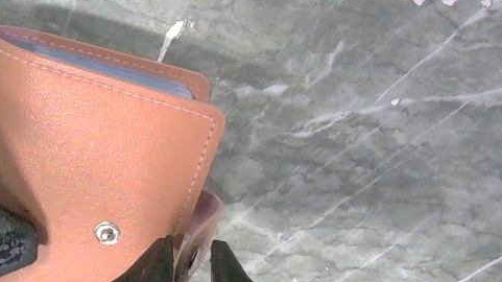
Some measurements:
As seen in the frame, on which horizontal side of the fingertips is the metal stud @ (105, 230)?
Answer:
left
Going sideways, which direction moves the gripper toward the tan wallet: right or left?
Answer:
left
Which way does the metal stud have to go in the picture to reach the tan wallet? Up or down?
Answer:
up
